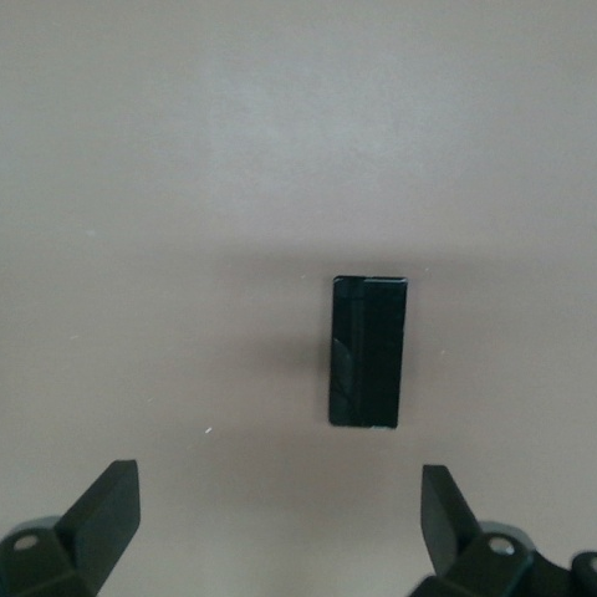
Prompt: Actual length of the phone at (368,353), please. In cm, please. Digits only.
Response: 15.3

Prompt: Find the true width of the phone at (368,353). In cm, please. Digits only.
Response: 7.0

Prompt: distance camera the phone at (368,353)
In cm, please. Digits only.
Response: 47.5

